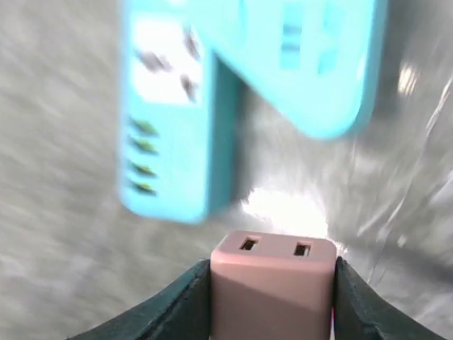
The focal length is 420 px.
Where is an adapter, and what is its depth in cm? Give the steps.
Location: (178, 94)
Endpoints: (120, 94), (237, 97)
Apparent size = sqrt((237 - 120)^2 + (97 - 94)^2) = 117 px
Physical size ≈ 5.9 cm
Distance from the camera = focal length * physical size / apparent size = 420 * 5.9 / 117 = 21.2 cm
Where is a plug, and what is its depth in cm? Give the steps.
Location: (270, 279)
Endpoints: (213, 310), (331, 319)
Apparent size = sqrt((331 - 213)^2 + (319 - 310)^2) = 118 px
Physical size ≈ 3.8 cm
Distance from the camera = focal length * physical size / apparent size = 420 * 3.8 / 118 = 13.5 cm
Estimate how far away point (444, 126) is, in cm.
19.5
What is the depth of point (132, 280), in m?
0.278
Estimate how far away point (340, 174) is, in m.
0.217
